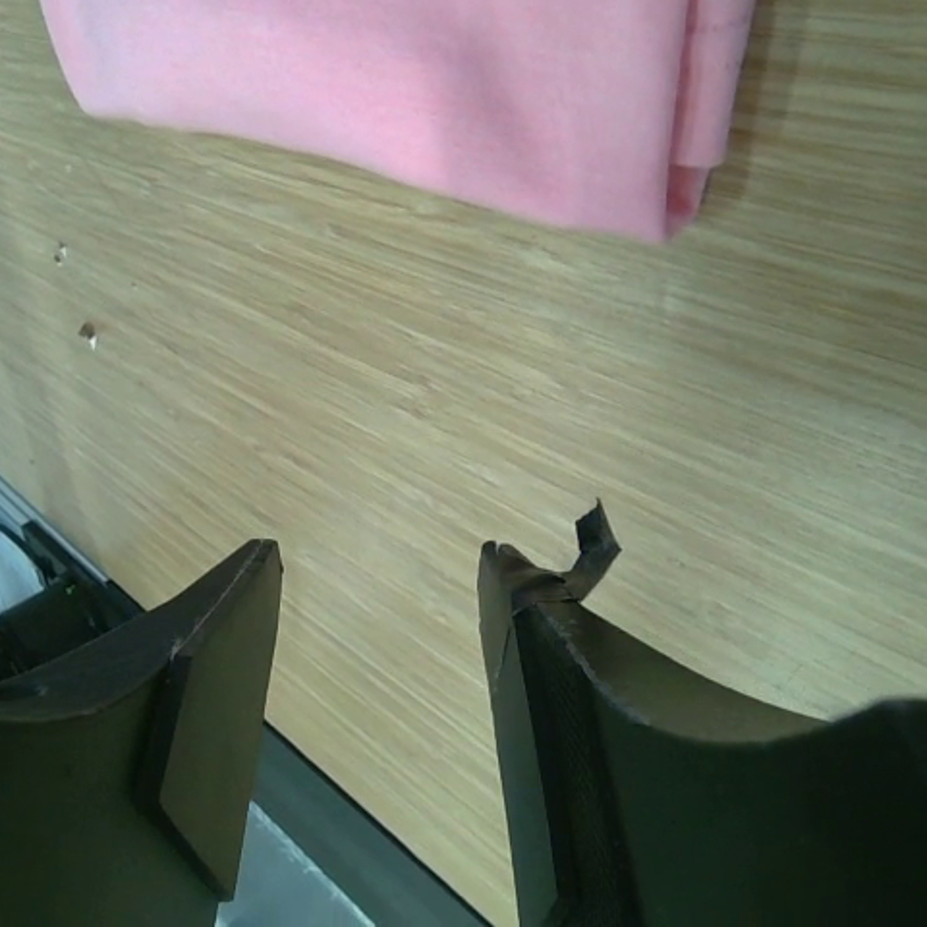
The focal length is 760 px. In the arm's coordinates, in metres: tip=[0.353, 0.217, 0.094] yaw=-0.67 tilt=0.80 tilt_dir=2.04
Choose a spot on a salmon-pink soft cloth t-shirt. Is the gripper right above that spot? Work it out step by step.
Salmon-pink soft cloth t-shirt: pixel (578, 114)
Spot straight below the gripper: (591, 413)
Gap right in the image ≈ -0.007 m
Gap up in the image ≈ 0.073 m
Image right, in the arm's axes = (cos(yaw), sin(yaw)) = (cos(-0.67), sin(-0.67)) = (0.784, -0.621)
Image up, in the arm's axes = (-sin(yaw), cos(yaw)) = (0.621, 0.784)
Move = gap right × image right + gap up × image up = -0.007 × (0.784, -0.621) + 0.073 × (0.621, 0.784) = (0.040, 0.062) m
Target = tip + move = (0.353, 0.217) + (0.040, 0.062) = (0.393, 0.279) m
Length of the move = √(0.040² + 0.062²) = 0.074 m
Lined up (within 0.02 m)? 0.074 ≥ 0.02, so no
